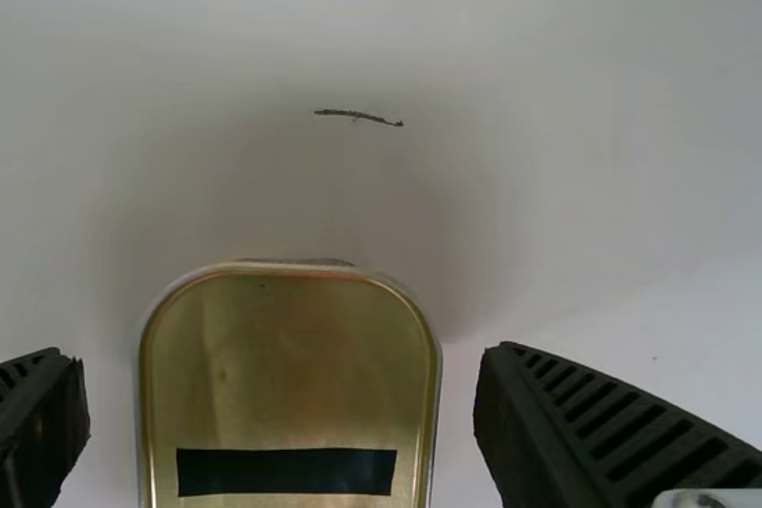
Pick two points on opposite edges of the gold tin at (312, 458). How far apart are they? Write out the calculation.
Physical size ≈ 5.8 cm
Opposite edges: (139, 458), (433, 458)
Size in pixels = 433 − 139 = 294 px
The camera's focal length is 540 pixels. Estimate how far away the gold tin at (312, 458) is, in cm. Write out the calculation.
Depth = focal length × physical size ÷ size in pixels = 540 × 5.8 ÷ 294 = 10.7 cm
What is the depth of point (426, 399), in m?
0.106
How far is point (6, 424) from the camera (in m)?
0.089
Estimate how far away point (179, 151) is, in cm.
13.6
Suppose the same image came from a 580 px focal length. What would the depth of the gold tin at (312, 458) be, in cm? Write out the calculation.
Depth = focal length × physical size ÷ size in pixels = 580 × 5.8 ÷ 294 = 11.4 cm
